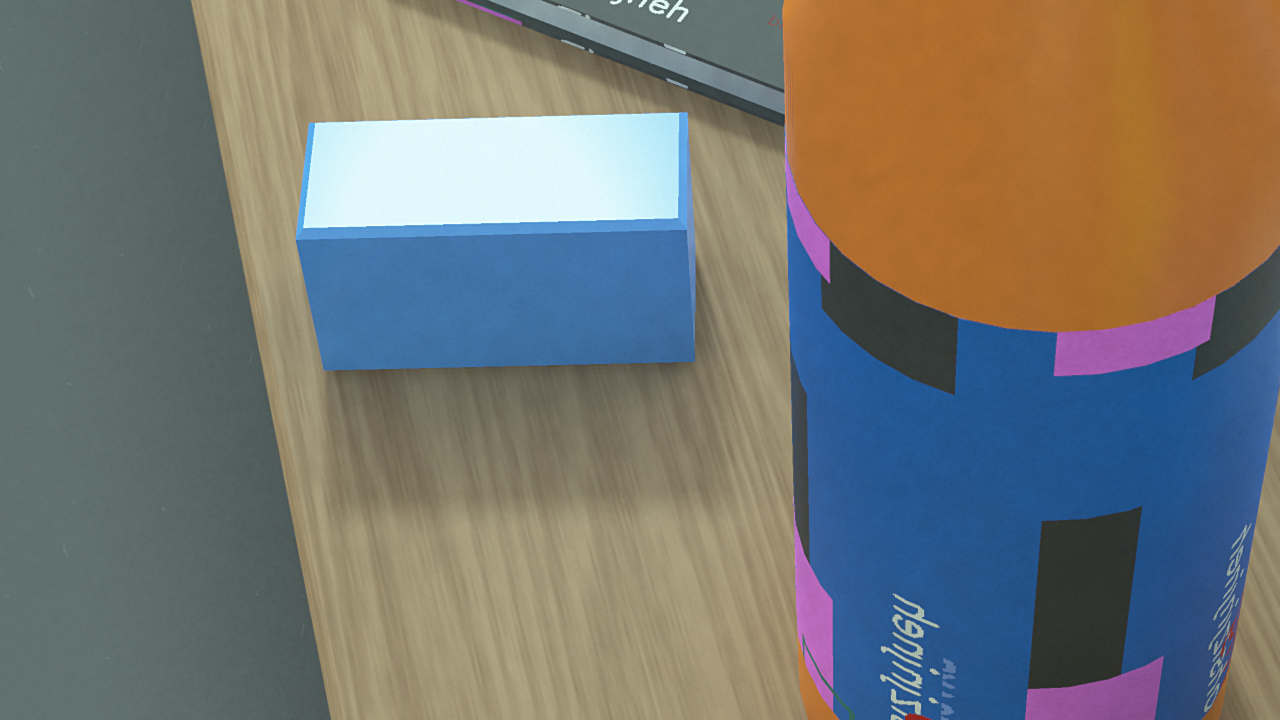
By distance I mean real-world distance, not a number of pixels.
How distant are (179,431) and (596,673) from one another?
905 millimetres

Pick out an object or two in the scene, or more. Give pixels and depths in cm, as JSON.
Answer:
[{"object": "block", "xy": [499, 241], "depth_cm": 48.3}]

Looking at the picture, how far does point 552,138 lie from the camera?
1.615 feet

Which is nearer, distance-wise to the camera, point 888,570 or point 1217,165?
point 1217,165

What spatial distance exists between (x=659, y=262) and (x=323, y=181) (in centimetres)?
5.6

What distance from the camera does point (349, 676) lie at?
47.1 cm

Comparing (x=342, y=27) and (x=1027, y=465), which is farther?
(x=342, y=27)

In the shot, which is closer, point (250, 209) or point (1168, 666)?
point (1168, 666)

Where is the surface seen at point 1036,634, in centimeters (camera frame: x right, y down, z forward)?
(5.3, 3.7, 40.0)

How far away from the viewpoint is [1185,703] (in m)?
0.429

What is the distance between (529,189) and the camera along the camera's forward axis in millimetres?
485

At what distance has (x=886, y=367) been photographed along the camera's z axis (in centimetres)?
36.9

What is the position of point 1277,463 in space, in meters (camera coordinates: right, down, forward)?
(0.104, 0.017, 0.487)

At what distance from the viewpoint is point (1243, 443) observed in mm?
387

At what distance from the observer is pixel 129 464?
134.1 cm

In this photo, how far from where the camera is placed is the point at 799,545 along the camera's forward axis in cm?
43.1

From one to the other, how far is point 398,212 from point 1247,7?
0.607ft
